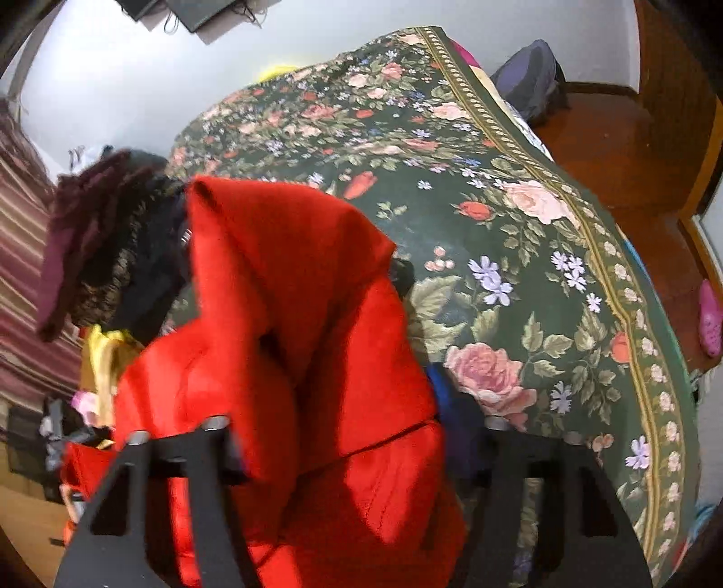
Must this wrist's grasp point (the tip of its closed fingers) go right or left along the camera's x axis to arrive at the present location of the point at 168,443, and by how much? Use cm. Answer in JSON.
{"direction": "left", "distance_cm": 5.7}

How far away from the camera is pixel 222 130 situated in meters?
0.501

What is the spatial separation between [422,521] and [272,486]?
5.1 cm

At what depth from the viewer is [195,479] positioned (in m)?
0.052

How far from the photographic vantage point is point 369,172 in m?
0.204

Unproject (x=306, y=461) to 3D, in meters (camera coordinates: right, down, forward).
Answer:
(-0.017, 0.058, 0.089)

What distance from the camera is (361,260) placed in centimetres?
12.3

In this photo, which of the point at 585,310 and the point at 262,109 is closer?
the point at 585,310

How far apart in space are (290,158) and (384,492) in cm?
35.3

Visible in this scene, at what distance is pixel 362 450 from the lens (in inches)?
3.49

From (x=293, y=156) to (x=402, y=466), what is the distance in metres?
0.352

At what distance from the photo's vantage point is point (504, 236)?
0.474 ft

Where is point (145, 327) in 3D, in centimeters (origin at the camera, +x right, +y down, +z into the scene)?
(-35.3, 4.4, 38.0)

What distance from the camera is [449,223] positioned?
157mm

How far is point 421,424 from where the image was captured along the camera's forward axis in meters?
0.090

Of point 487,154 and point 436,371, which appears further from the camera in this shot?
point 487,154

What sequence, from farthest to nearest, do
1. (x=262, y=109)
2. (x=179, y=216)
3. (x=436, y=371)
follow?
1. (x=262, y=109)
2. (x=179, y=216)
3. (x=436, y=371)

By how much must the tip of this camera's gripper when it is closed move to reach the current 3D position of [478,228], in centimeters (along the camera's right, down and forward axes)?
(7.4, -8.0, 2.1)

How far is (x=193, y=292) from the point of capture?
0.975 feet

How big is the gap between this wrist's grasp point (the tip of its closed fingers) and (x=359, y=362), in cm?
3.0

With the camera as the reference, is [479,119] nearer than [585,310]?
No

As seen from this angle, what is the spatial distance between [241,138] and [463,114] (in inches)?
16.93

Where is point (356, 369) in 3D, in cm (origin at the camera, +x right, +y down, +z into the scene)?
(0.1, 2.5, 10.2)

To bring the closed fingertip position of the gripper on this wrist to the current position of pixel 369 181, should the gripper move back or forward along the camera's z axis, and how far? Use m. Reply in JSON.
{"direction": "forward", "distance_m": 0.068}

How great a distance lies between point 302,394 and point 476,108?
0.446 metres

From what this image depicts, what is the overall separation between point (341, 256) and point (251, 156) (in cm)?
32.1

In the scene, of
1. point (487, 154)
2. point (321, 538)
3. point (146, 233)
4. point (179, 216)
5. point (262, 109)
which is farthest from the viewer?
point (262, 109)
